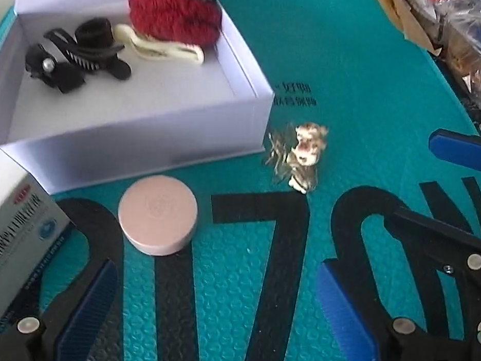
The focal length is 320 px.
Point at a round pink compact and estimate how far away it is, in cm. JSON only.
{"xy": [158, 214], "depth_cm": 19.6}
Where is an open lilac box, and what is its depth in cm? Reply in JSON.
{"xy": [140, 129], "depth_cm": 19.8}
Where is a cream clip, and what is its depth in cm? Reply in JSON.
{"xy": [166, 50], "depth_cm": 30.1}
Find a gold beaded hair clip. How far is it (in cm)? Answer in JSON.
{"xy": [299, 155], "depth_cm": 20.6}
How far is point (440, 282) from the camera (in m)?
0.192
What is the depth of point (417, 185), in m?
0.246
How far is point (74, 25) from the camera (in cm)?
32.6
